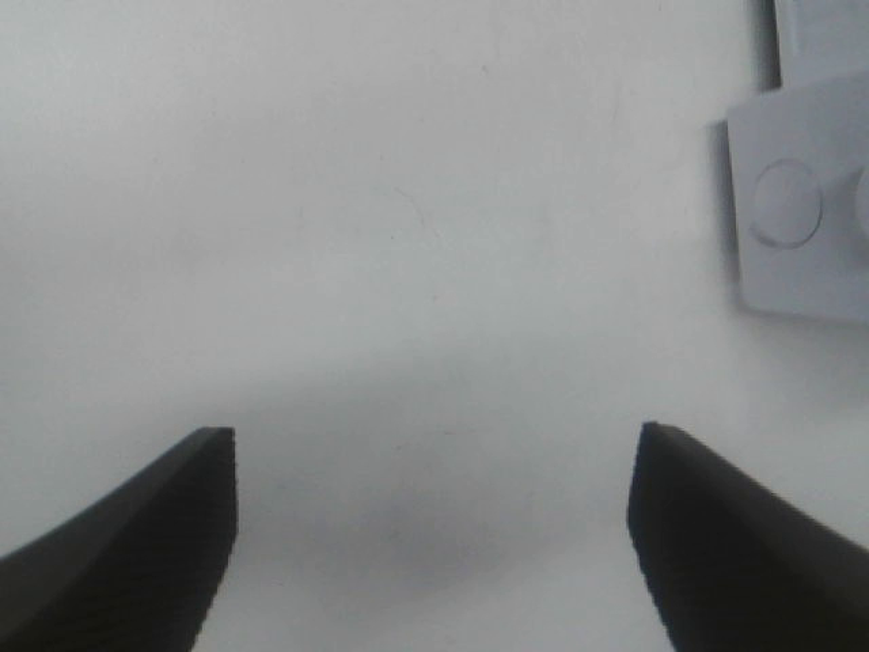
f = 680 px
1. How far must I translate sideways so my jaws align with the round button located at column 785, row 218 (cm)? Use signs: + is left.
-15
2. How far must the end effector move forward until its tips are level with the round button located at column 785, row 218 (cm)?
18
